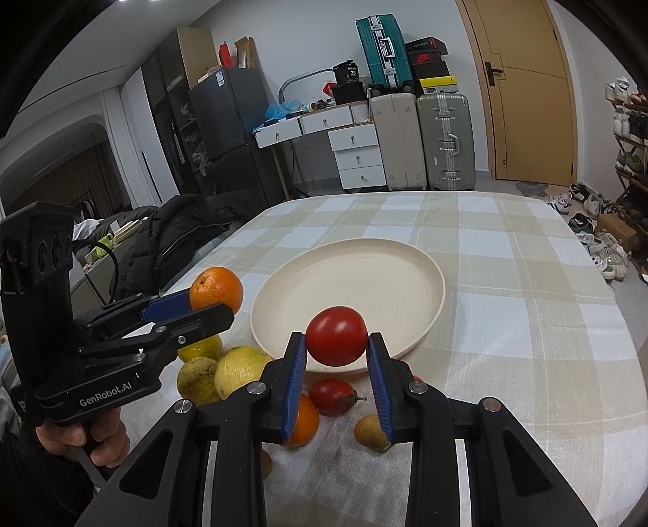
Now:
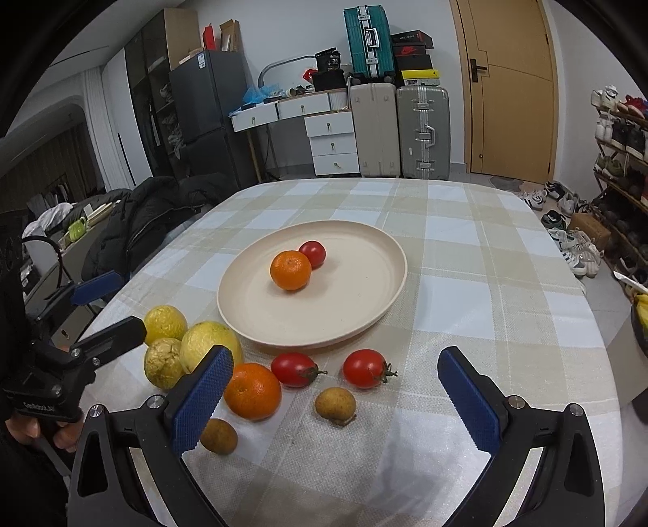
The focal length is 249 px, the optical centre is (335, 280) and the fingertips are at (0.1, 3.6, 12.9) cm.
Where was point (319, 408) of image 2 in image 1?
[358, 435]
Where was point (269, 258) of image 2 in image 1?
[303, 278]
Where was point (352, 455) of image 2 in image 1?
[390, 481]
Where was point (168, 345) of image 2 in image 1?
[206, 363]
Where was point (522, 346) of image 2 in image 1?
[559, 363]
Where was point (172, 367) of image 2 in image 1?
[205, 384]
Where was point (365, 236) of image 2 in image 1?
[400, 254]
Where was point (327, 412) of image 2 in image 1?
[366, 439]
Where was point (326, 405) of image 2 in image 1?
[365, 432]
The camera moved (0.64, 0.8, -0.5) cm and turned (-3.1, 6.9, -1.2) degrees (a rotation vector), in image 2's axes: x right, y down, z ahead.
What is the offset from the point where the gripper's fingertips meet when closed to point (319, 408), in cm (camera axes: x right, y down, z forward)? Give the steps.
In image 1: (358, 435)
Lens distortion: too large to triangulate
Estimated depth ≈ 14.2 cm
Right of the camera ≈ -1.0 cm
Down from the camera ≈ 8.1 cm
From the fingertips = (right, down, depth) − fingertips = (-1.0, 8.1, 14.2) − (0.1, 3.6, 12.9) = (-1.1, 4.5, 1.3) cm
Is that point where the fingertips would close? no
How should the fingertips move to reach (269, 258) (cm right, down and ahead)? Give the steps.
In image 1: (303, 278)
Lens distortion: small
Without the rotation = (303, 278) rotated by (3.1, -6.9, 1.2) degrees = (272, 263)
Disparity in y = 263 − 258 = 5 px, too small to triangulate
Estimated depth ≈ 30.8 cm
Right of the camera ≈ -8.4 cm
Down from the camera ≈ -2.9 cm
From the fingertips = (right, down, depth) − fingertips = (-8.4, -2.9, 30.8) − (0.1, 3.6, 12.9) = (-8.5, -6.5, 17.9) cm
Is that point where the fingertips would close? no
